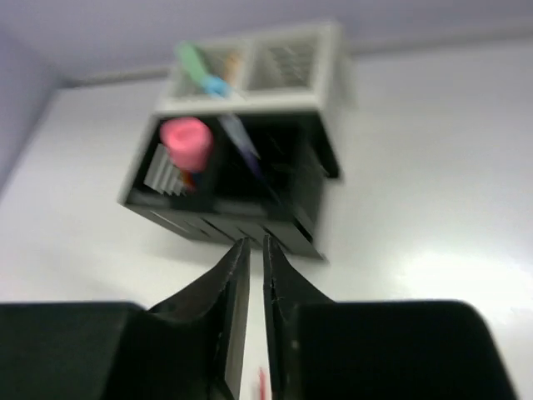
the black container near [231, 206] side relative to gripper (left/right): left
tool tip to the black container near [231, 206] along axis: 9 cm
